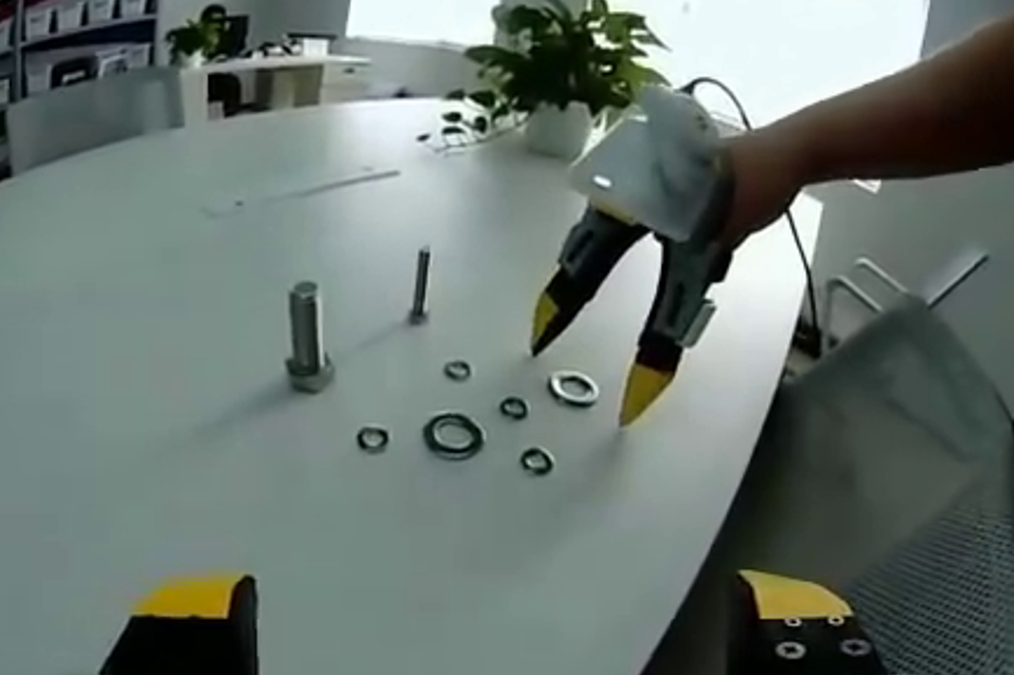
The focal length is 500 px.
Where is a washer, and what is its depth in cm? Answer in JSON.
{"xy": [447, 421], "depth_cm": 29.8}
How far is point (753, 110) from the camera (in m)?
2.085
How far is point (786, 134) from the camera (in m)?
0.239
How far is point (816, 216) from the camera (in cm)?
119.4
